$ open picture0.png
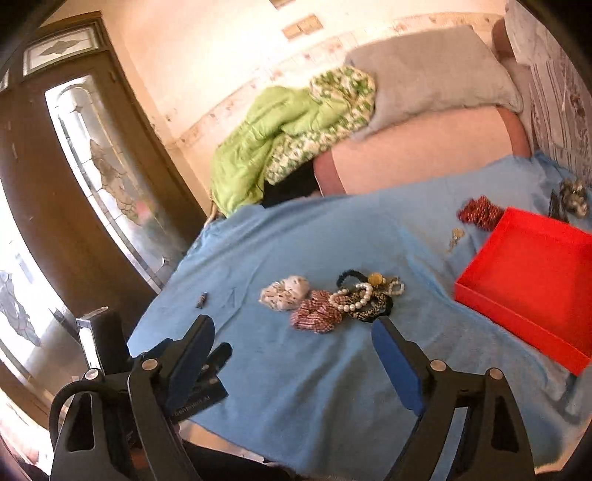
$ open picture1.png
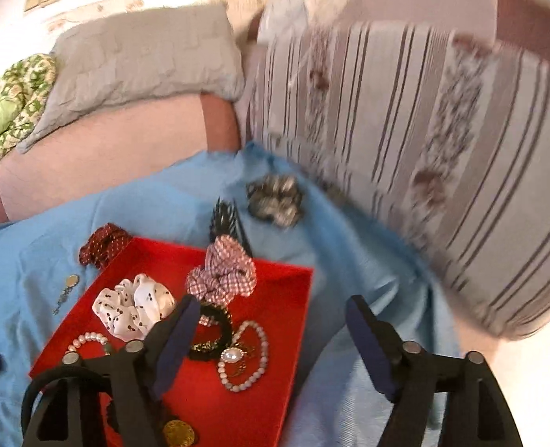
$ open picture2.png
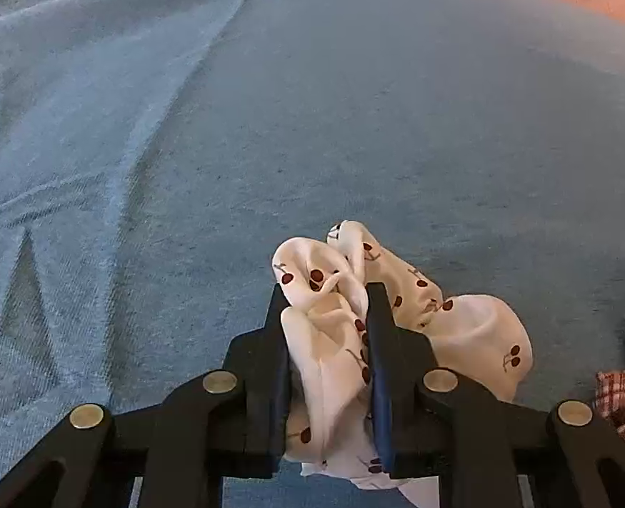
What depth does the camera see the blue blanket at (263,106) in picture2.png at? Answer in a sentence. The z-distance from the camera to the blue blanket at (263,106) in picture2.png is 21.4 cm.
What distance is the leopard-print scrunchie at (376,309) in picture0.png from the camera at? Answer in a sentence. The estimated depth of the leopard-print scrunchie at (376,309) in picture0.png from the camera is 29.8 cm.
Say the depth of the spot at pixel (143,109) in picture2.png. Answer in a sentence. The z-distance from the camera to the spot at pixel (143,109) in picture2.png is 20.2 cm.
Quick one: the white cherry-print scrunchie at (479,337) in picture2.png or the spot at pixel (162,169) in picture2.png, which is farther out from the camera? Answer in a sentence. Given the spot at pixel (162,169) in picture2.png and the white cherry-print scrunchie at (479,337) in picture2.png, the farther one from the lens is the spot at pixel (162,169) in picture2.png.
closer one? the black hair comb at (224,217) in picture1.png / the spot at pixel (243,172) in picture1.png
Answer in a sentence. Of the black hair comb at (224,217) in picture1.png and the spot at pixel (243,172) in picture1.png, the one in front from the camera's view is the black hair comb at (224,217) in picture1.png.
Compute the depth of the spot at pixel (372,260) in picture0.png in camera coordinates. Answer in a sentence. Looking through the camera, the spot at pixel (372,260) in picture0.png is about 41.3 cm away.
